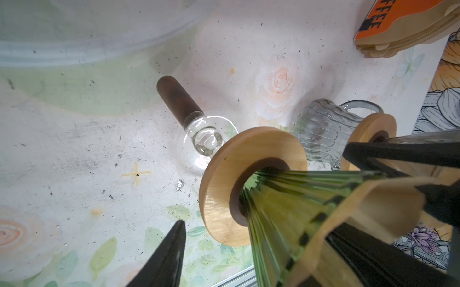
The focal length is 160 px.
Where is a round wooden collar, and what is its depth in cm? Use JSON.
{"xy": [264, 146], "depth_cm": 11.9}
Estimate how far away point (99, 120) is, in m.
0.176
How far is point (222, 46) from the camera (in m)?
0.205
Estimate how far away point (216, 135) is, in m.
0.118
